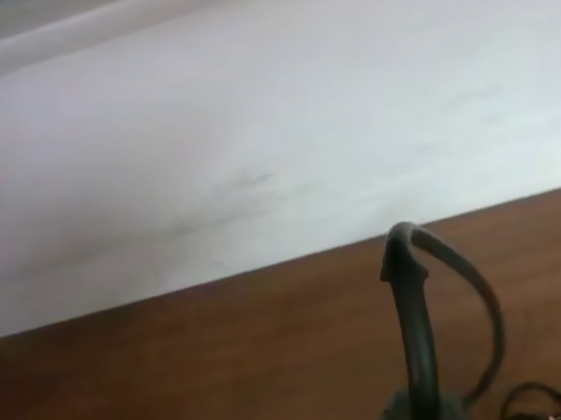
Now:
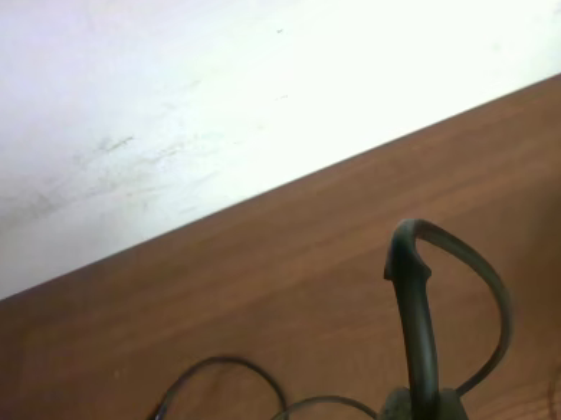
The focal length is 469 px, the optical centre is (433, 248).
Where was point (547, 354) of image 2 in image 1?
out of view
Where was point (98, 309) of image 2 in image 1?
[209, 327]
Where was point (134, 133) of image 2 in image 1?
[272, 171]
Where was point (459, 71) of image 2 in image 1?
out of view
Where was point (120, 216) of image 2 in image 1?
[243, 243]
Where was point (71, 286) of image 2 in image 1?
[189, 300]
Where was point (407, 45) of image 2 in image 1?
[554, 109]
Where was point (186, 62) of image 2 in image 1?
[333, 111]
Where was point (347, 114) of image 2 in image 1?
[476, 170]
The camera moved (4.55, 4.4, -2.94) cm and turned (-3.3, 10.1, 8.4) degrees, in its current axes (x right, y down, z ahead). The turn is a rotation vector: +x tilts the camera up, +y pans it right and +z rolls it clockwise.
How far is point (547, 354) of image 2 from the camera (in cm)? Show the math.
Same point in image 1: out of view, so can't triangulate
Estimated depth ≈ 53.1 cm
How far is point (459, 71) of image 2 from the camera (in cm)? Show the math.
Same point in image 1: out of view, so can't triangulate
Estimated depth ≈ 60.8 cm
